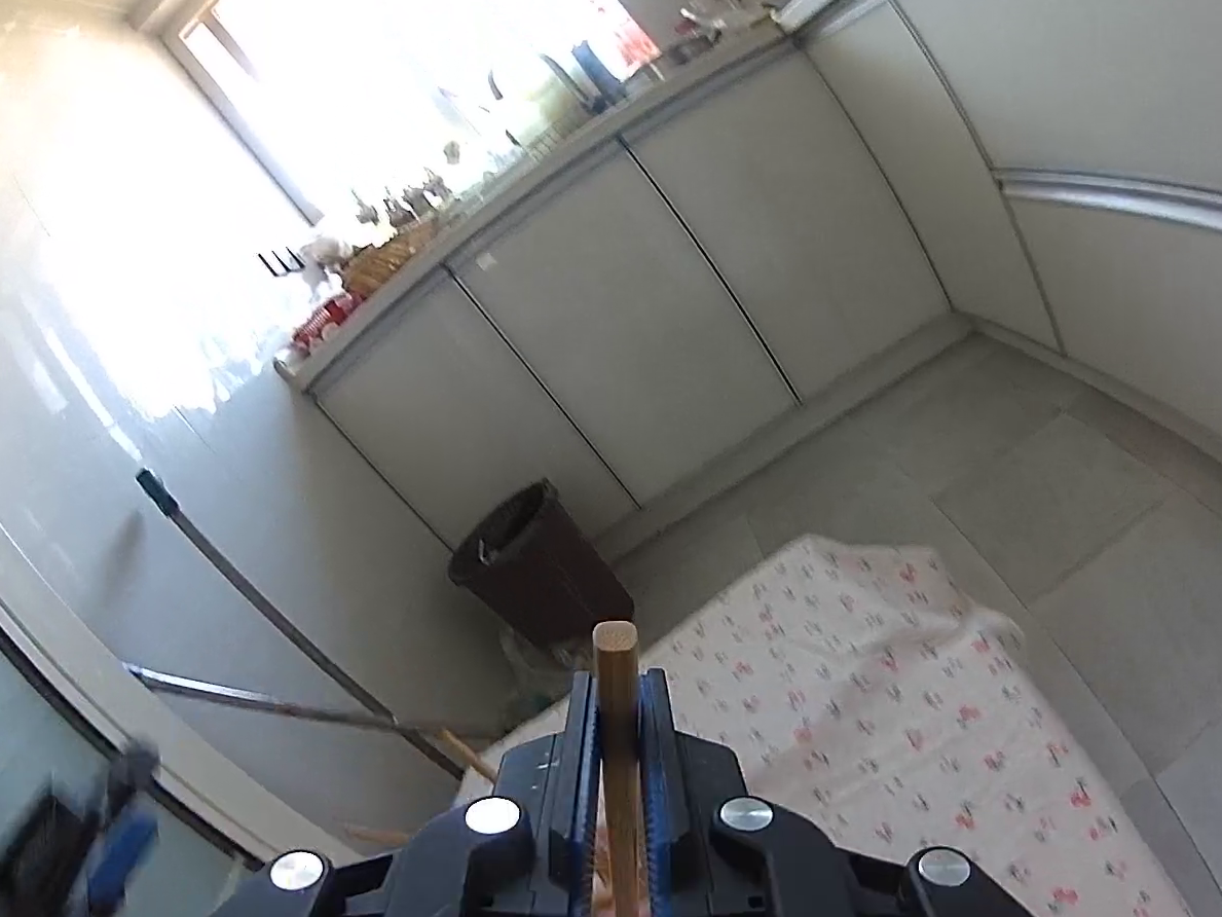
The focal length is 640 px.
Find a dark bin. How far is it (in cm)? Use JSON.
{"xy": [530, 565], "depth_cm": 108.6}
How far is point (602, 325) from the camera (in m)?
1.163
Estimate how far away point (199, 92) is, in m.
1.304
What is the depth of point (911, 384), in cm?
122.5
